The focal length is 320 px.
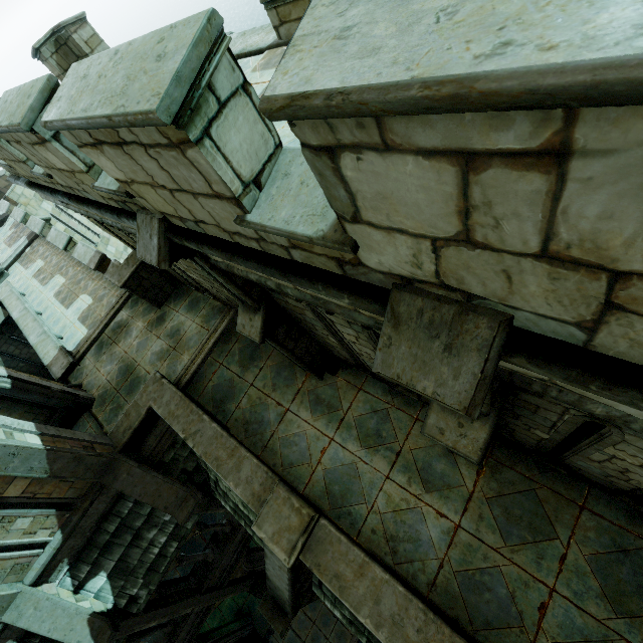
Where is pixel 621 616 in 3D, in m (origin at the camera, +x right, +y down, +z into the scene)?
(3.80, 3.74, 4.07)

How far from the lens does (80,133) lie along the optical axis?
8.54 ft

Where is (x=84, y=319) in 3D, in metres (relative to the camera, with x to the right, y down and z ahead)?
(-9.78, -0.06, 13.29)

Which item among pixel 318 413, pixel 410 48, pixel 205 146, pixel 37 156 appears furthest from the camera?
pixel 318 413

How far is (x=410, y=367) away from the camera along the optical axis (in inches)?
74.3

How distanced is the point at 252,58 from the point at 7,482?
30.1ft

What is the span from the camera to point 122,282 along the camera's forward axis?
984 cm

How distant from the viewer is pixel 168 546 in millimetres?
8586

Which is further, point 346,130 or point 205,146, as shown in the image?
point 205,146

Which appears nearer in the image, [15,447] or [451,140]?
[451,140]

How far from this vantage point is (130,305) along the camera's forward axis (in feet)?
39.0

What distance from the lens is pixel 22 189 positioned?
2223cm

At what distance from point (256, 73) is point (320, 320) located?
3.77m

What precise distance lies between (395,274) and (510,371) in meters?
1.09

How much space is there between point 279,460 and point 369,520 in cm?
217

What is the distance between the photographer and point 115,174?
3.11 meters

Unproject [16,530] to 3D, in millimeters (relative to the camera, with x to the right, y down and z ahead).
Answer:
(-6498, 4464, 6852)

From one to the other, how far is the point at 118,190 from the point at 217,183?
221cm

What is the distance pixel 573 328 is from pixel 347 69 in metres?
1.34

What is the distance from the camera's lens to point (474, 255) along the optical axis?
1.32 metres

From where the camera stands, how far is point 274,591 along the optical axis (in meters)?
6.29

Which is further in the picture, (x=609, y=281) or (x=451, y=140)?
(x=609, y=281)

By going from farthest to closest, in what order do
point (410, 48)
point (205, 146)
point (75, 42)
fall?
point (75, 42)
point (205, 146)
point (410, 48)
